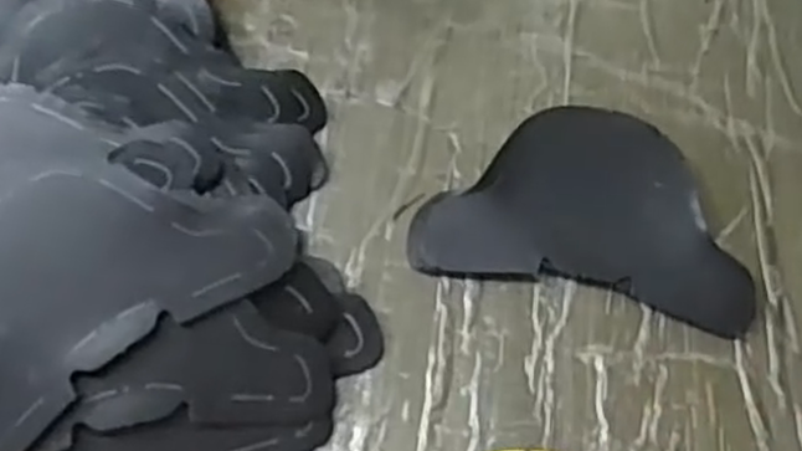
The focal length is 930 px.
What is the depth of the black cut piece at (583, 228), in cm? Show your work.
Edges: (414, 217), (755, 289)
Physical size ~ 14.9 cm
Apparent size = sqrt((755 - 414)**2 + (289 - 217)**2) = 349 px
Depth = focal length * physical size / apparent size = 930 * 14.9 / 349 = 39.7 cm
